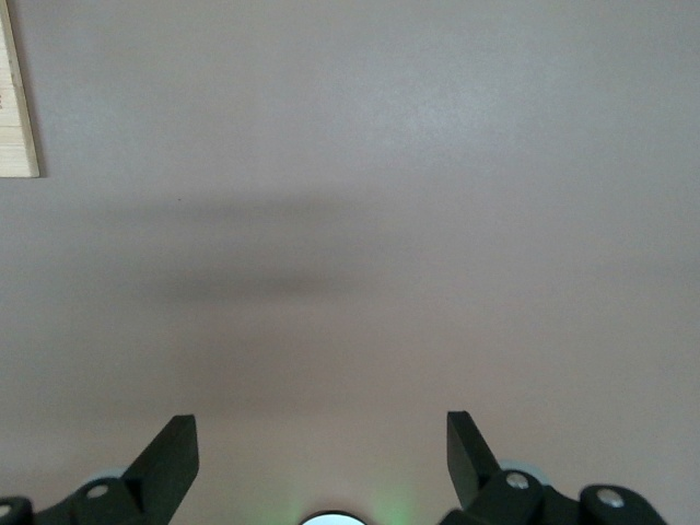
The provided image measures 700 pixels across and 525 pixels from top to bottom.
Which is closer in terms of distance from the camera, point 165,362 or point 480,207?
point 480,207

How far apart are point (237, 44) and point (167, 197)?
0.708 ft

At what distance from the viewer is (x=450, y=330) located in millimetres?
608

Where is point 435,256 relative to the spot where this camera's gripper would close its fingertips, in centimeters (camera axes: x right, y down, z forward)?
(12.4, -7.0, 41.6)

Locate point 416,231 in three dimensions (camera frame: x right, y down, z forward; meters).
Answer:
(0.085, -0.044, 0.571)

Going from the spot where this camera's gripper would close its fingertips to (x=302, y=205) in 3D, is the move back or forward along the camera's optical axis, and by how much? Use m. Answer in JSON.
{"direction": "forward", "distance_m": 0.401}

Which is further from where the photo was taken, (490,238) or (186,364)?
(186,364)

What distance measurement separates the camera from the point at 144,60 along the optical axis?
522 mm

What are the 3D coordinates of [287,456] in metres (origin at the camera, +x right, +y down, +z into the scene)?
(-0.104, 0.306, 0.670)

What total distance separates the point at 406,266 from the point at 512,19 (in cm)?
32.9

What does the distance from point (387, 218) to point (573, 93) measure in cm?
27.7

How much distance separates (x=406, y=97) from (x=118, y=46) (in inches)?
14.24

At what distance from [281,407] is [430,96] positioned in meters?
0.490

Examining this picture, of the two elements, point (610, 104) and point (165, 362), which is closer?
point (610, 104)

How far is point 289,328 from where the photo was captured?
0.612m

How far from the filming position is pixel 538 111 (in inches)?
20.76

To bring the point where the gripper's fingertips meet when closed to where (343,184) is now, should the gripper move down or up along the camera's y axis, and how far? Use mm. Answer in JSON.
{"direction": "up", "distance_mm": 165}

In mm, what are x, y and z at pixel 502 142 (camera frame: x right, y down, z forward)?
(191, -155, 538)

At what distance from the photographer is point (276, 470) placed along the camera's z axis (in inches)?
26.68

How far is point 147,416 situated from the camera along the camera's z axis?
2.152 feet

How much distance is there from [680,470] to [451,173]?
0.600 m

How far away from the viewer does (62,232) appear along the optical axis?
58.1cm

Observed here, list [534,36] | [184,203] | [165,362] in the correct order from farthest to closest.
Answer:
1. [165,362]
2. [184,203]
3. [534,36]

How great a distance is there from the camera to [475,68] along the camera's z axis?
0.516 metres

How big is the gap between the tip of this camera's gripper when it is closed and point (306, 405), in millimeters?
509

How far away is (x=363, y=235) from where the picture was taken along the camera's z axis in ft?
1.884

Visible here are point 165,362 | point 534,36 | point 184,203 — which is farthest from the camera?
point 165,362
